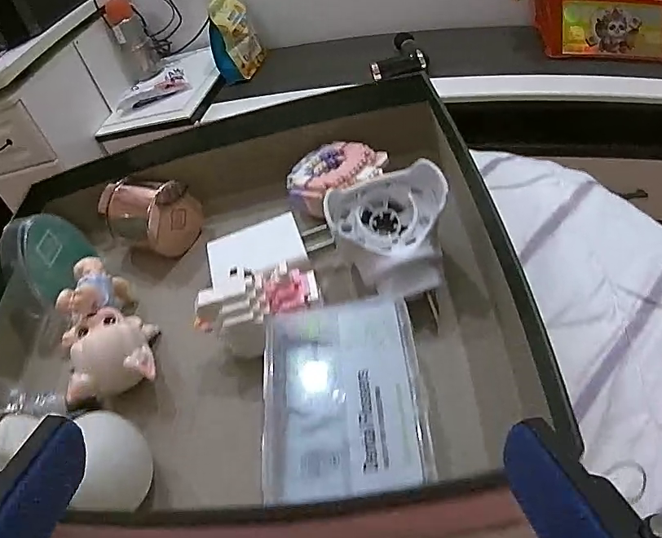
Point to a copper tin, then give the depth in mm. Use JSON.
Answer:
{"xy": [150, 214], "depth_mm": 271}

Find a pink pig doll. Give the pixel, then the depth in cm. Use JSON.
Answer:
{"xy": [108, 345], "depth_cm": 21.6}

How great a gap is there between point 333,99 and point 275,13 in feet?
3.642

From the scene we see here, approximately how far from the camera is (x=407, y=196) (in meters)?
0.225

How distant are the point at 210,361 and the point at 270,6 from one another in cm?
122.6

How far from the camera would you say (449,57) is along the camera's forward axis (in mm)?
1048

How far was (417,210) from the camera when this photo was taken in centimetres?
22.1

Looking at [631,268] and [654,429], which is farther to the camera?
[631,268]

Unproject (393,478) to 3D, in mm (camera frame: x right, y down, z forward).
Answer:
(21, 67, 151)

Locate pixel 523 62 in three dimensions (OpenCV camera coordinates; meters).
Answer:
(0.424, -0.446, 0.972)

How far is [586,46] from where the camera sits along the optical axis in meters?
0.925

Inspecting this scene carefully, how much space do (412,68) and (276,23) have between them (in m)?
0.461

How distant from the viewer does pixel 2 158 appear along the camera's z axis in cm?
103.0

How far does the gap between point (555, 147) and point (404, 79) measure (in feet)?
2.650

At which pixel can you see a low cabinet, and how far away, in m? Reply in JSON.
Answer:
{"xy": [545, 80], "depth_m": 0.910}

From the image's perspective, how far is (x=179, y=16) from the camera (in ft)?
4.078

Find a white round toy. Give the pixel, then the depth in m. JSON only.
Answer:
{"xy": [108, 459], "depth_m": 0.172}

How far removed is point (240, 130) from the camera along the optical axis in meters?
0.297

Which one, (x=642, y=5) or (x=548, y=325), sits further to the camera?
(x=642, y=5)

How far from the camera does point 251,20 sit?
1.245 metres

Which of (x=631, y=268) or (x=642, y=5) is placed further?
(x=642, y=5)

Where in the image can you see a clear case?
(346, 406)
